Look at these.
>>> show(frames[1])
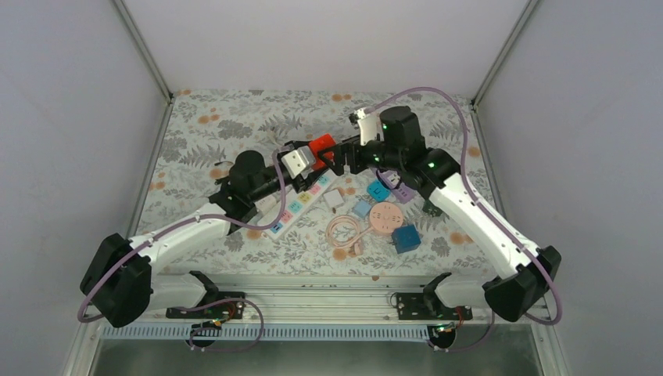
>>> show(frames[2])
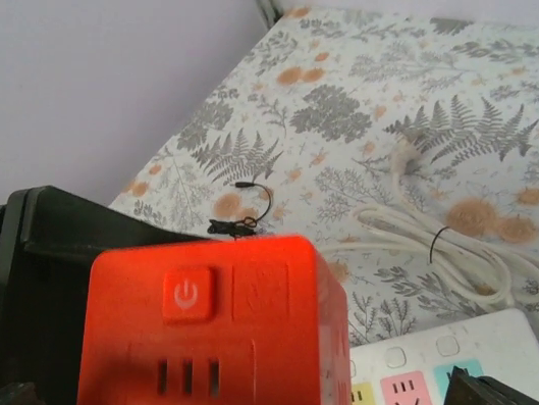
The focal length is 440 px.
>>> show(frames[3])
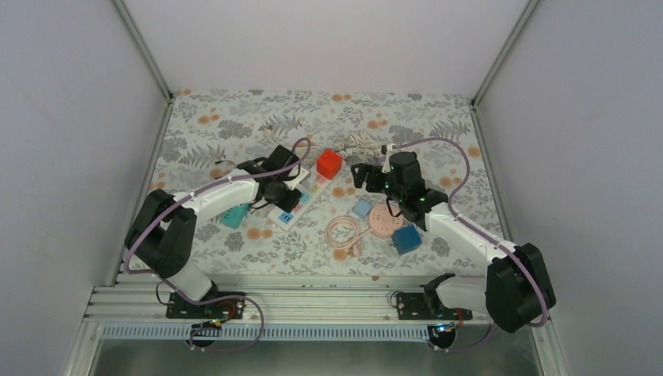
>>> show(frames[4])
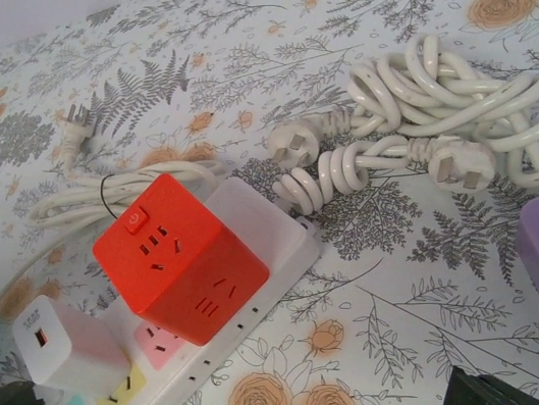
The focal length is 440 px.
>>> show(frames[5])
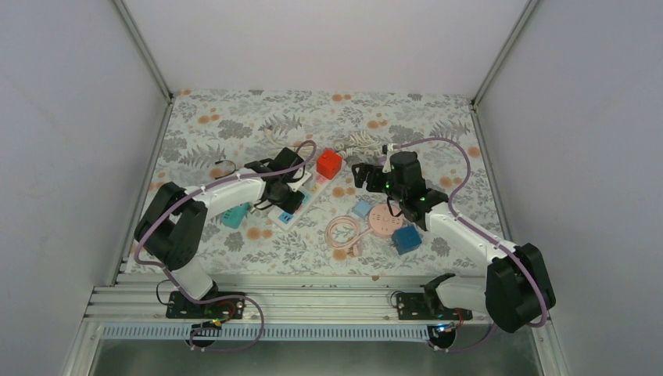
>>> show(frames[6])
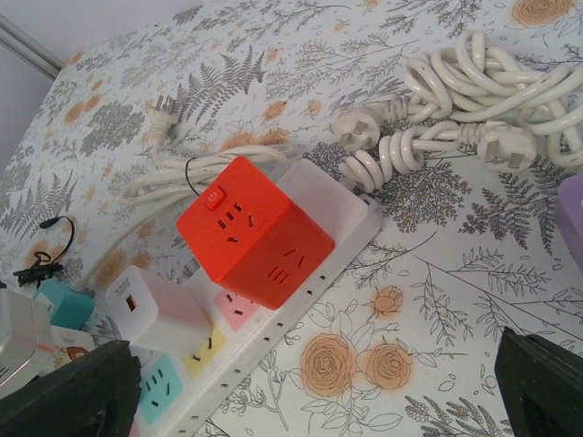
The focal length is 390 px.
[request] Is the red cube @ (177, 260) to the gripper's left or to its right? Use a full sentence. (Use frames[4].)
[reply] With respect to the fingers, the red cube @ (177, 260) is located on the left.
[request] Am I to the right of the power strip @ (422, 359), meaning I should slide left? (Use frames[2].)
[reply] no
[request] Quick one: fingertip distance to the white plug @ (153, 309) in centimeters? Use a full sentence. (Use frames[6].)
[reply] From the fingertips, the distance to the white plug @ (153, 309) comes to 16.3 centimetres.
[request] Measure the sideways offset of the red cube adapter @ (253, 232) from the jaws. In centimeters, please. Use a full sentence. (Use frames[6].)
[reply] In the left-right direction, the red cube adapter @ (253, 232) is displaced from the claw by 3.8 centimetres to the left.
